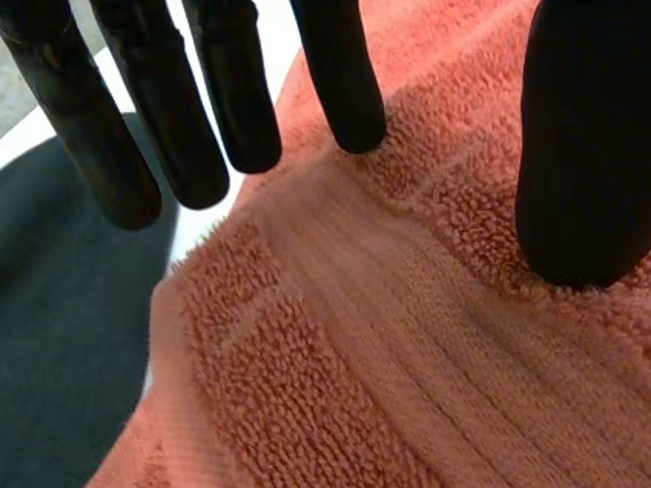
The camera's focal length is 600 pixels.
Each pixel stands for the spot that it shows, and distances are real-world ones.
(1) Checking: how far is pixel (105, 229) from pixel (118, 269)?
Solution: Approximately 25 mm
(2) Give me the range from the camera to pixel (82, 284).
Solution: Approximately 198 mm
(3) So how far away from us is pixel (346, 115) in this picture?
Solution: Approximately 148 mm
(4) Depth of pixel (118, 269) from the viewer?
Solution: Approximately 197 mm
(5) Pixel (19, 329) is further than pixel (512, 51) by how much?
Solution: Approximately 35 mm
